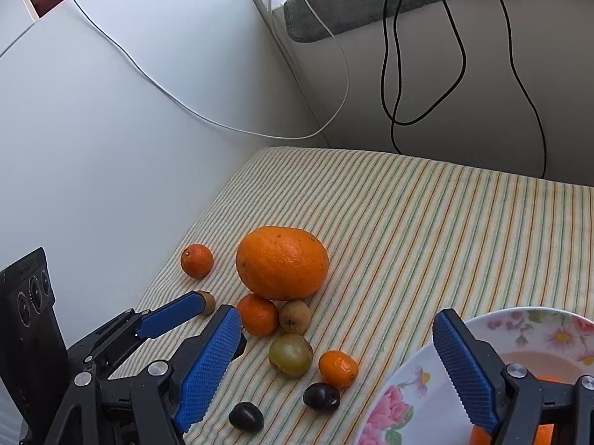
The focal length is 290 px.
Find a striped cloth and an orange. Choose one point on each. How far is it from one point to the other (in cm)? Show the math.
Striped cloth: pixel (419, 237), depth ≈ 23.2 cm
Orange: pixel (279, 262), depth ≈ 19.8 cm
Gap in the image plane ≈ 11.0 cm
Depth gap = 23.2 − 19.8 = 3.4 cm
Distance = √(gap in the image plane² + depth gap²) = √(11.0² + 3.4²) = 11.5 cm
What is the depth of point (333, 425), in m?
0.16
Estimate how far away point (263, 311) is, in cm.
21.6
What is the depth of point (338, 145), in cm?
52.2
